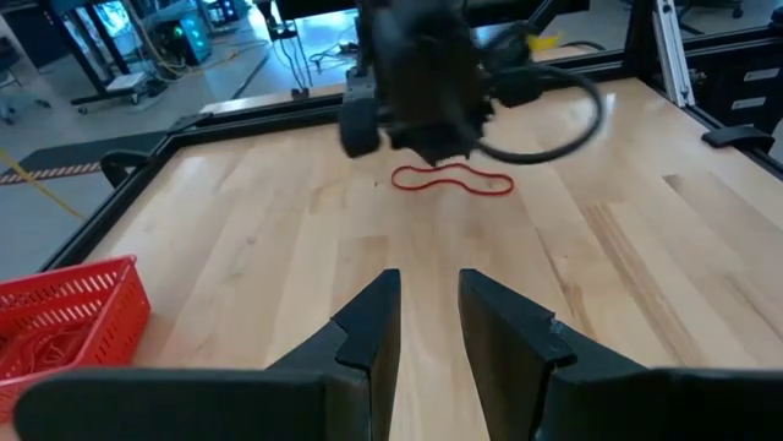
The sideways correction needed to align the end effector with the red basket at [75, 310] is 30 cm left.
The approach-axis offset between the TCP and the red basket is 21 cm.
